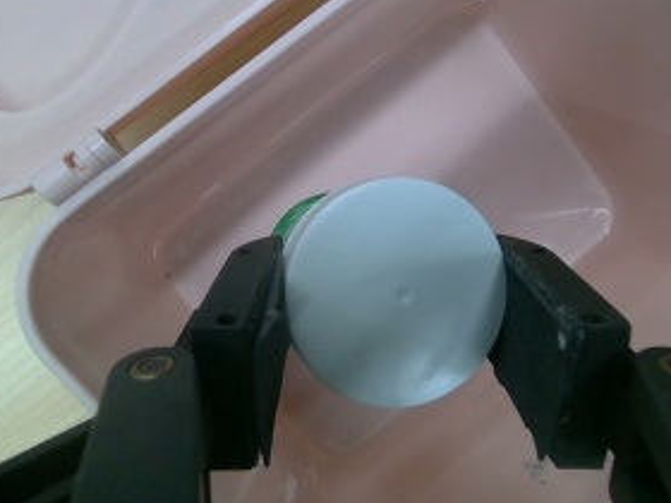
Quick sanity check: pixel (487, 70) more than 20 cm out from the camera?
Yep

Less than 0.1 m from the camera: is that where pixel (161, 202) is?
Nope

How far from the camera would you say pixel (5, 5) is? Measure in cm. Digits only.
14.9

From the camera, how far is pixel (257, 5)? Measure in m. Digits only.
0.128

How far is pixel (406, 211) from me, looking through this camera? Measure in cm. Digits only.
8.6

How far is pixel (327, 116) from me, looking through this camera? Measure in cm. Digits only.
25.2

